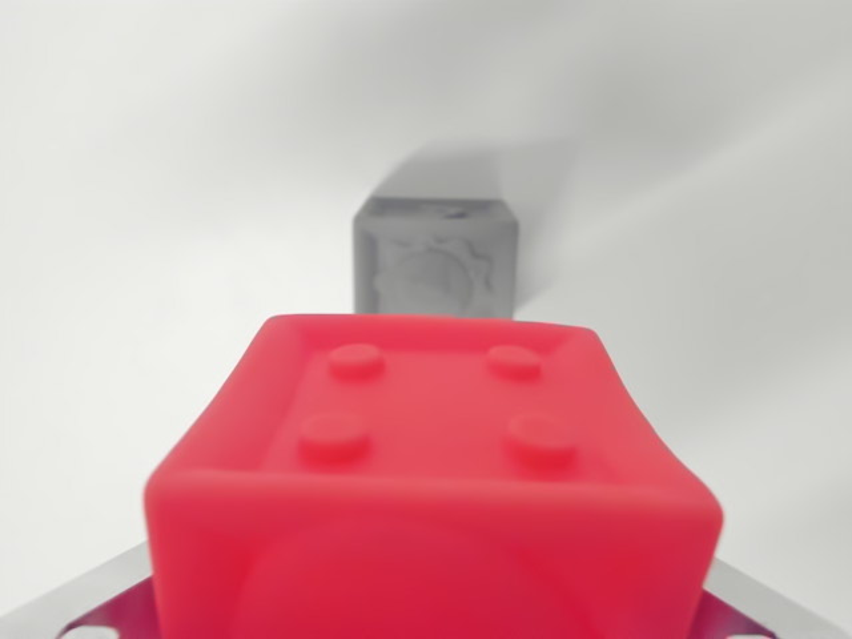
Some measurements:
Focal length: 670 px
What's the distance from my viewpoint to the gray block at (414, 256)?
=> ~9 inches.
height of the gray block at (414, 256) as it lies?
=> ~2 inches.
